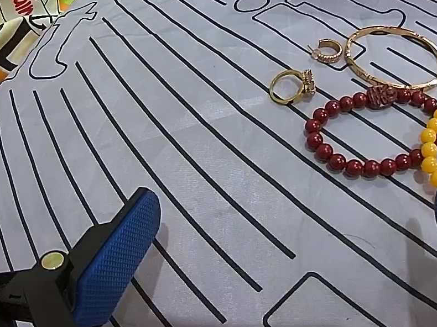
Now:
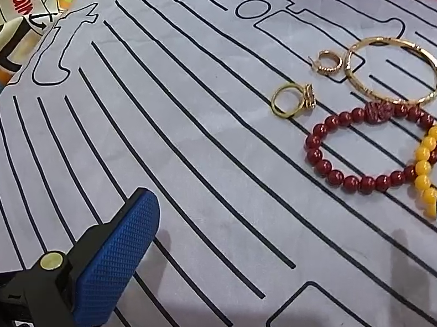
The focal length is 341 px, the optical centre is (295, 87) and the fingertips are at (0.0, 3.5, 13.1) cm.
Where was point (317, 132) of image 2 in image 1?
[317, 117]
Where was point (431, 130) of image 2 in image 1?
[436, 112]
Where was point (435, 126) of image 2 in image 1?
out of view
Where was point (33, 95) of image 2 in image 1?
[29, 88]
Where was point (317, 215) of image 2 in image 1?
[319, 202]
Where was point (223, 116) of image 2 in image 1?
[220, 104]
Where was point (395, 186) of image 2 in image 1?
[401, 170]
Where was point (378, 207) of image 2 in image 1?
[383, 192]
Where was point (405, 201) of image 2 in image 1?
[412, 186]
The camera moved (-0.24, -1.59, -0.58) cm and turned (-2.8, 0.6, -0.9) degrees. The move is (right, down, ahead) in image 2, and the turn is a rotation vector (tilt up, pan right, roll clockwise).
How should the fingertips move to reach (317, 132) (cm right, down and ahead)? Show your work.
In image 1: (317, 117)
Lens distortion: small
With the camera's turn undone = (317, 117) rotated by (2.8, -0.6, 0.9) degrees = (313, 101)
Parallax in y = 101 - 132 = -31 px
Pixels from centre = 101 - 87 = 14 px
Depth = (focal length * move down - pixels from centre * move ahead) / parallax = (341 * (-1.59) - 14 * (-0.58)) / (-31) = (-542.19 - (-8.12)) / (-31) = -534.07 / (-31) = 17.2 cm
Right of the camera = (x - centre x) * depth / focal length = (317 - 295) * 17.2 / 341 = 1.1 cm
Down from the camera = (y - centre y) * depth / focal length = (132 - 87) * 17.2 / 341 = 2.3 cm
From the fingertips = (right, down, depth) - fingertips = (1.1, 2.3, 17.2) - (0.0, 3.5, 13.1) = (1.1, -1.2, 4.1) cm
If I closed now, would that point be between the fingertips? no
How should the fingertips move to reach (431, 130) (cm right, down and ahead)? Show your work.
In image 1: (436, 112)
Lens distortion: significant, but it mostly cancels in the depth
With the camera's turn undone = (436, 112) rotated by (2.8, -0.6, 0.9) degrees = (431, 97)
Parallax in y = 97 - 130 = -33 px
Pixels from centre = 97 - 87 = 10 px
Depth = (focal length * move down - pixels from centre * move ahead) / parallax = (341 * (-1.59) - 10 * (-0.58)) / (-33) = (-542.19 - (-5.8)) / (-33) = -536.39 / (-33) = 16.3 cm
Right of the camera ≈ 6.9 cm
Down from the camera ≈ 2.2 cm
From the fingertips = (right, down, depth) - fingertips = (6.9, 2.2, 16.3) - (0.0, 3.5, 13.1) = (6.9, -1.3, 3.2) cm
If I closed now, would that point be between the fingertips? no
